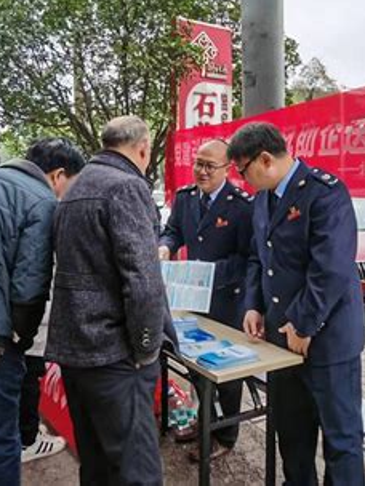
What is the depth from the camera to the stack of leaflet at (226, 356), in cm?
178.0
